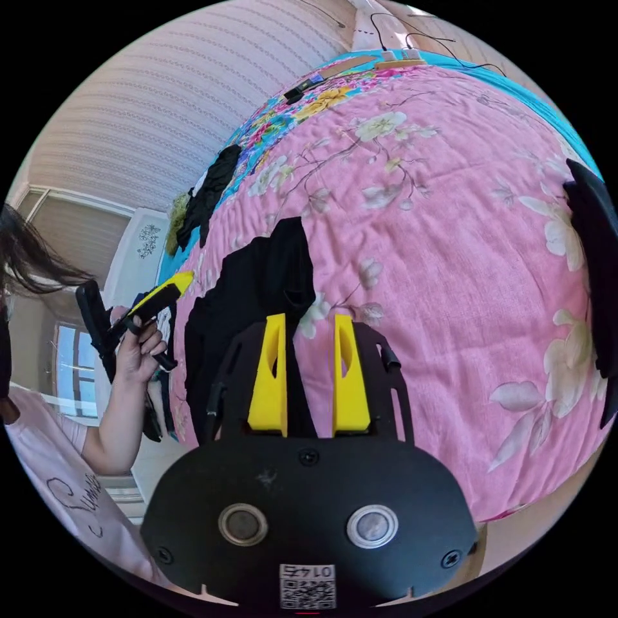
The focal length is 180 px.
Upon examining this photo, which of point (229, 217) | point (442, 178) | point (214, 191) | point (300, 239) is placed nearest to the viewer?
point (442, 178)

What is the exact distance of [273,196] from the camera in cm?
33.3

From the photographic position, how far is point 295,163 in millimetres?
300

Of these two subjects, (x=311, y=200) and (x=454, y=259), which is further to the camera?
(x=311, y=200)

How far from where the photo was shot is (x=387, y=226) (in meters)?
0.187

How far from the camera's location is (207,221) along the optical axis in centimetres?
59.5

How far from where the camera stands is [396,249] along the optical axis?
0.176 m

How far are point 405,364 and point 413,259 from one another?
10.4cm

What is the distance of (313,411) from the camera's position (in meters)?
0.210

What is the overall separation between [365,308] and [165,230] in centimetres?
208.9

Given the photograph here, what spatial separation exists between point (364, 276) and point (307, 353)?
11.4cm

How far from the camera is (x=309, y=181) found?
27.0 cm

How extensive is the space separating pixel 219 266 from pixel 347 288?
1.280ft

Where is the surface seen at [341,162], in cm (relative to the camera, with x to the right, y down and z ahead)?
(5.1, -25.9, 23.8)

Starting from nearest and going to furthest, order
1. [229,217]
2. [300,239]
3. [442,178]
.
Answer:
1. [442,178]
2. [300,239]
3. [229,217]

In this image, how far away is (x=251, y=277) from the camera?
1.042 ft

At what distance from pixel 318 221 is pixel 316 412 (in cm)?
26.8

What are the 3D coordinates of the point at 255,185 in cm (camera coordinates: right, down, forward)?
(-14.5, -34.4, 39.0)

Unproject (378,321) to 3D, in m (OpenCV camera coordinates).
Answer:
(0.068, 0.005, 0.175)

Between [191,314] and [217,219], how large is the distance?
0.326 m

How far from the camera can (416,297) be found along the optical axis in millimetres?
154

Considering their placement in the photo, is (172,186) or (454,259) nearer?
(454,259)

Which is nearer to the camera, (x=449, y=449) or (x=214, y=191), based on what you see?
(x=449, y=449)
